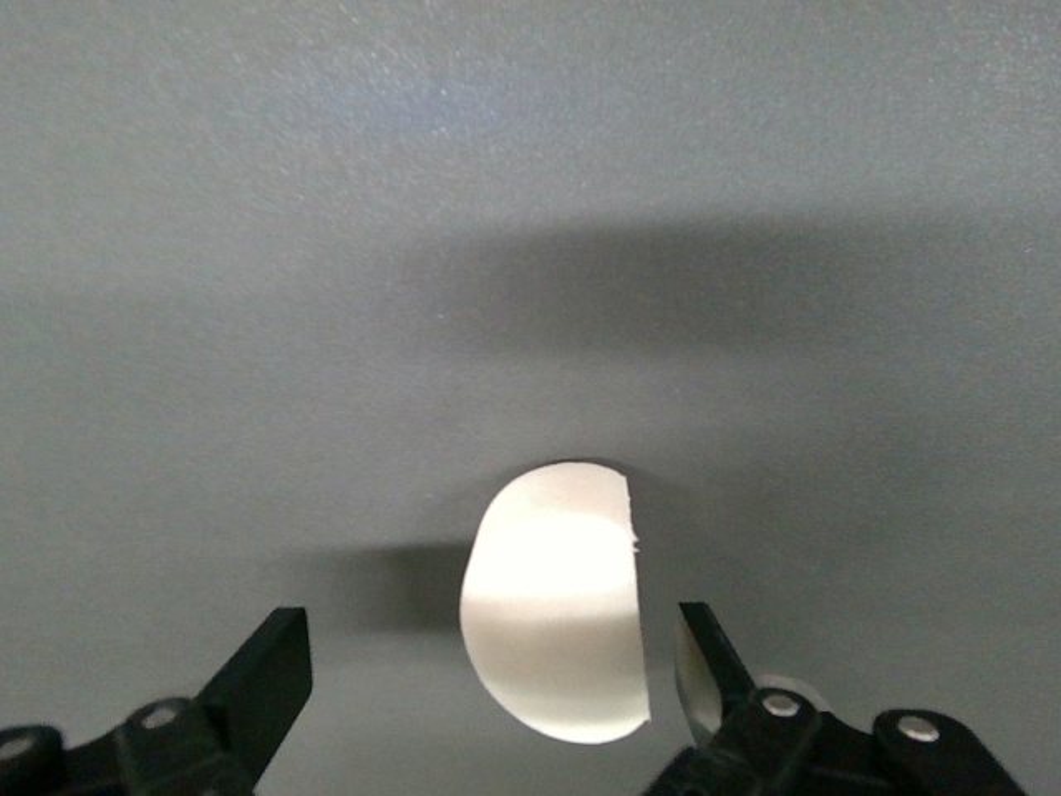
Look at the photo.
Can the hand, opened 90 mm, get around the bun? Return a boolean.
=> true
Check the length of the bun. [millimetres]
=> about 65 mm
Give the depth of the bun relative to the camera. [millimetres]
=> about 144 mm
